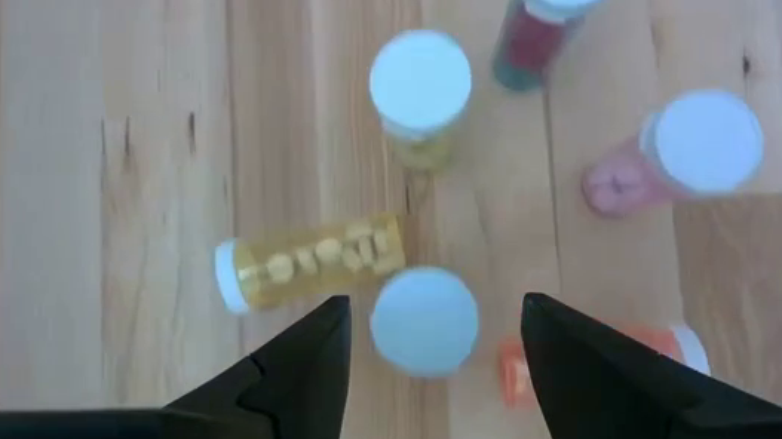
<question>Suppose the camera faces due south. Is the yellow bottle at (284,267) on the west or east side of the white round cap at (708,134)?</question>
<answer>east</answer>
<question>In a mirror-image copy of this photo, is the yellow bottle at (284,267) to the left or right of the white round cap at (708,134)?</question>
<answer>right</answer>
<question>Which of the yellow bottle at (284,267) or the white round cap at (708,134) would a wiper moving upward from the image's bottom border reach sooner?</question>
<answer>the yellow bottle</answer>
